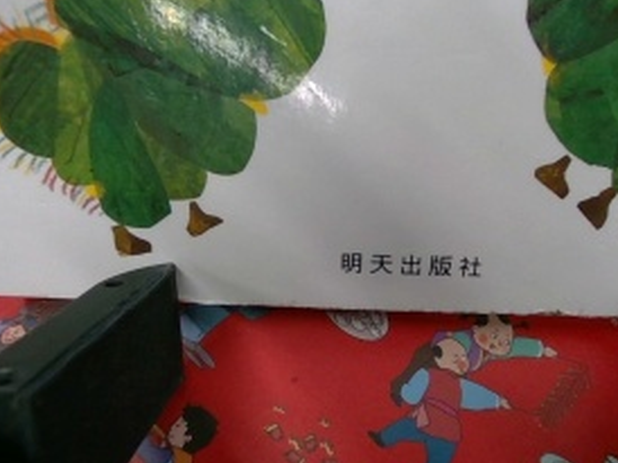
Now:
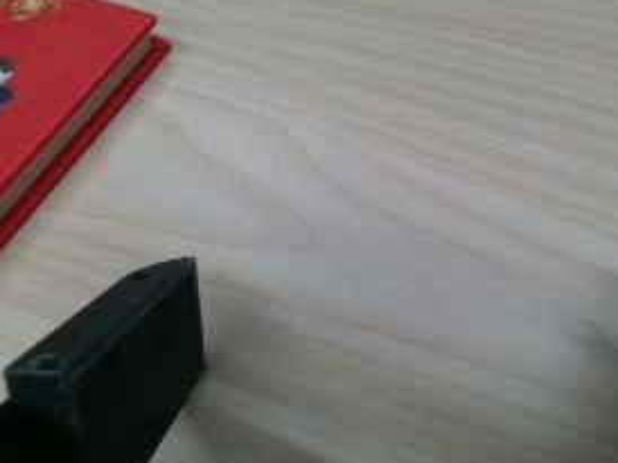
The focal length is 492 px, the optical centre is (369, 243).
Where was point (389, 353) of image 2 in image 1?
out of view
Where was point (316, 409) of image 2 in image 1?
out of view
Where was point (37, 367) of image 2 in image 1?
on the gripper
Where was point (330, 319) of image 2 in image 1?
out of view
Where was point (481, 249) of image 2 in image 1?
out of view
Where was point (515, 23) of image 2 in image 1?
out of view
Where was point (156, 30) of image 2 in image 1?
out of view
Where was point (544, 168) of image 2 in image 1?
out of view
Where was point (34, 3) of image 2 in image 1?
out of view
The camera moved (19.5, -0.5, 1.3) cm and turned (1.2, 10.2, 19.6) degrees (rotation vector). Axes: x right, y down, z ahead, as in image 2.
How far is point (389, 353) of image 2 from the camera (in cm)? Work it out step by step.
Match in image 1: out of view, so can't triangulate
Depth ≈ 10.0 cm
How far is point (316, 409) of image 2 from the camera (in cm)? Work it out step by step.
Match in image 1: out of view, so can't triangulate
Depth ≈ 9.5 cm
